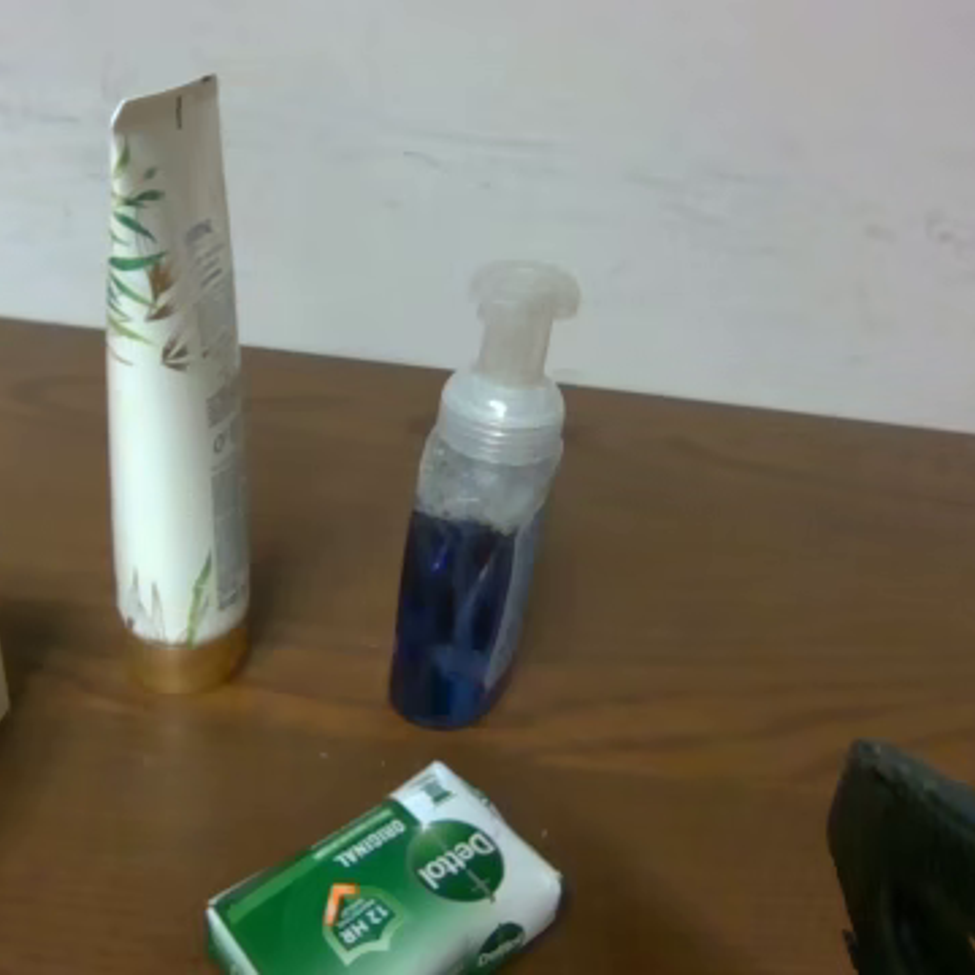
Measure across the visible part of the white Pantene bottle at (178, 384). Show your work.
Physical span ≈ 4.2 cm
Endpoints: (110, 387), (239, 382)
Apparent span = √((239 - 110)² + (387 - 382)²) = 129 px
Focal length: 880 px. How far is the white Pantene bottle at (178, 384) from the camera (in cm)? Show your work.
Distance from the camera = focal length · physical span / apparent span = 880 · 4.2 / 129 = 28.7 cm
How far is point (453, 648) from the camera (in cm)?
31.4
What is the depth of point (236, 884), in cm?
24.4
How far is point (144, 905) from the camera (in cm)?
25.9
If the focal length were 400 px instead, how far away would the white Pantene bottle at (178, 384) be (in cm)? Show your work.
Distance from the camera = focal length · physical span / apparent span = 400 · 4.2 / 129 = 13.0 cm
